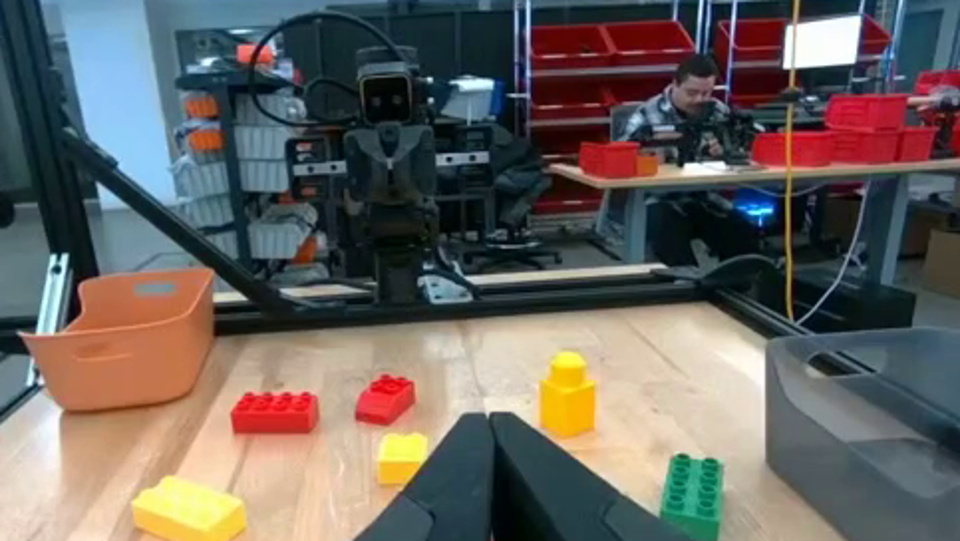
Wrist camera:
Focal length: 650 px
Which direction, as seen by the camera, would carry the yellow brick at (187, 514) away from the green studded plastic brick at (690, 510) rather than toward it: left or right?
[A] left
[B] right
Answer:
A
Suppose a toss meant for the yellow brick at (187, 514) hit the green studded plastic brick at (690, 510) instead. Did it go wide to the left or right of the target, as seen by the camera?
[A] right
[B] left
Answer:
A
